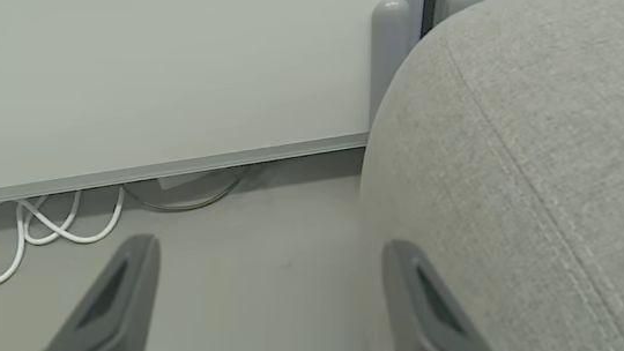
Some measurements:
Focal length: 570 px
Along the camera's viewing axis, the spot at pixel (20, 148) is 610 millimeters out.
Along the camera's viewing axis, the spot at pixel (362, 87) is 651 millimeters out.
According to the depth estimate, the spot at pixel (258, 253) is 650 millimeters from the camera.
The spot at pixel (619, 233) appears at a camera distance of 183 millimeters.
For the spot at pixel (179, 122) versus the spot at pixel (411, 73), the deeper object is the spot at pixel (179, 122).
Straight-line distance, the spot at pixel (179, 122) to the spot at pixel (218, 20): 126 millimeters.
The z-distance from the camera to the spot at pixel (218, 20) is 568 millimeters.
